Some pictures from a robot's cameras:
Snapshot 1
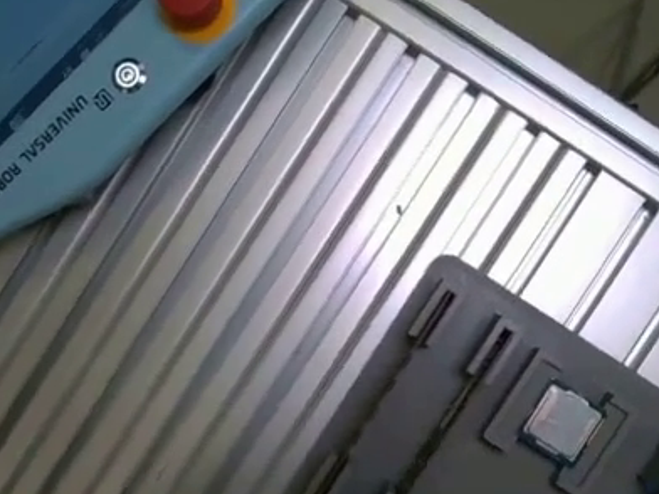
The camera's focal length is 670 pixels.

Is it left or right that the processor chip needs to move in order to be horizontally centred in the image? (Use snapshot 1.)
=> left
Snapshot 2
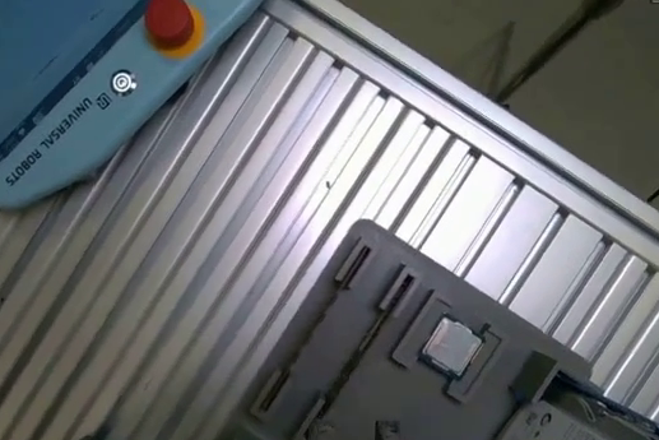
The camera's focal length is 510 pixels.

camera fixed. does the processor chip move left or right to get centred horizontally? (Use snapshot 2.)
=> left
